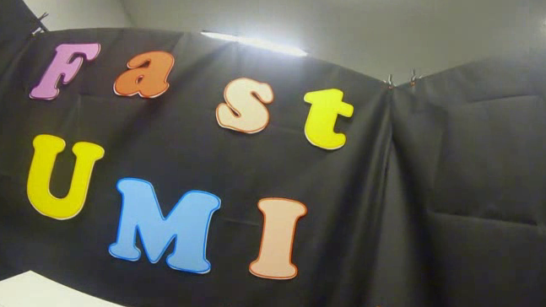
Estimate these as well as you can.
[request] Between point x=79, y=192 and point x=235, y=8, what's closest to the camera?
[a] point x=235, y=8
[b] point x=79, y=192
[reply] b
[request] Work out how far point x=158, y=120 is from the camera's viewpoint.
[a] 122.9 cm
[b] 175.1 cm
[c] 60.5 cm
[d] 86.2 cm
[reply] d
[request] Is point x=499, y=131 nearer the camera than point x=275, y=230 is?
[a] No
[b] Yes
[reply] b
